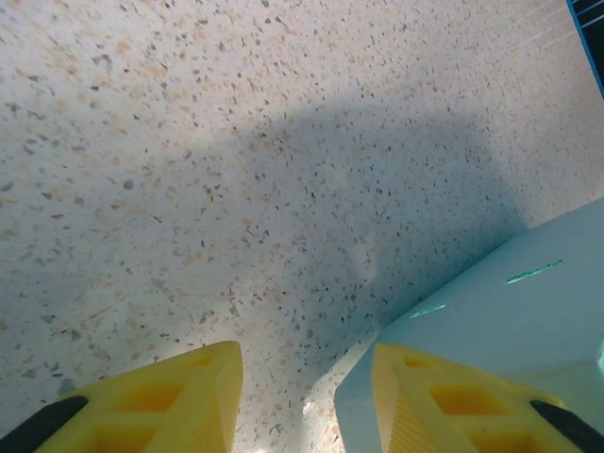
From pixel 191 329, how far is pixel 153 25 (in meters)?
0.112

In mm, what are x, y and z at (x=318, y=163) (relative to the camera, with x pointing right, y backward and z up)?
(8, -172, 29)

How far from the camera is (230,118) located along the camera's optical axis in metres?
0.149

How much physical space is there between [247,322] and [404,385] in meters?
0.080

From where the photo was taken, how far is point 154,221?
4.89 inches

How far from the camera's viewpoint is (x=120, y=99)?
124 millimetres

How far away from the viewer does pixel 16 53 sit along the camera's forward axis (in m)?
0.109

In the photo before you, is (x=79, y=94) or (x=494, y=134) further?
(x=494, y=134)

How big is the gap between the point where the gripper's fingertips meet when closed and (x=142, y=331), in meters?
0.057

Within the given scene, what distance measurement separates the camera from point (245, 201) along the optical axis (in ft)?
0.479

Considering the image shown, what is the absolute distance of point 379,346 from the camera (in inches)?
3.39

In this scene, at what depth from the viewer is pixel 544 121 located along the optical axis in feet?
1.152

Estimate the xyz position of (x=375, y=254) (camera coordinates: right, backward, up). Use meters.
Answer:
(0.036, -0.184, -0.014)

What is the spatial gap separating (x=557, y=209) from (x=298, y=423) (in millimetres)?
312

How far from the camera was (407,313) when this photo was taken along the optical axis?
18.5 centimetres

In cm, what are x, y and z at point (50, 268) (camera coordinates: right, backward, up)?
(-7.2, -10.5, -1.2)

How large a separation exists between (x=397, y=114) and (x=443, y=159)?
1.78 inches

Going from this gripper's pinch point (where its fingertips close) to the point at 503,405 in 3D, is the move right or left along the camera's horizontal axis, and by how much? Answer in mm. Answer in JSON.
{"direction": "right", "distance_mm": 33}

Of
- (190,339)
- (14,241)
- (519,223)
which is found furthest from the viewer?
(519,223)

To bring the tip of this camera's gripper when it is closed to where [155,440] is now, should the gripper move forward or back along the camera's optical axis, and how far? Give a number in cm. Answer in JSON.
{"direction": "back", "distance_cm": 4.0}

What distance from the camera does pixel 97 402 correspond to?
0.062 meters

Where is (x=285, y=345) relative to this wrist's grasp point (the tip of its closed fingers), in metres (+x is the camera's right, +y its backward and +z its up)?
(-0.008, -0.052, -0.013)

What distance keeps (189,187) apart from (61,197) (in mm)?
40

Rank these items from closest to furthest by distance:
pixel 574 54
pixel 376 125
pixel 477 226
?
pixel 376 125 < pixel 477 226 < pixel 574 54

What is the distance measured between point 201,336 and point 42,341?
4.6 cm

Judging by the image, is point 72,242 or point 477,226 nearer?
point 72,242

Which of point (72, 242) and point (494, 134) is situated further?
point (494, 134)
